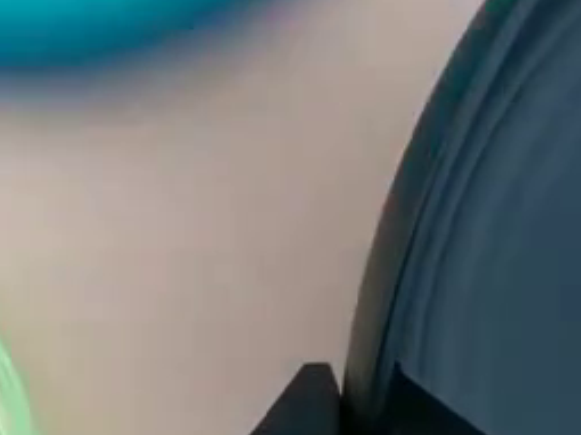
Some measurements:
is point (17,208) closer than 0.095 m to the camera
nope
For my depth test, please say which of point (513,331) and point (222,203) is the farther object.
point (222,203)
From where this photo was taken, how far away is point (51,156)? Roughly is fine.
0.22 m
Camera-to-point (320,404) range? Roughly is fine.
0.09 m
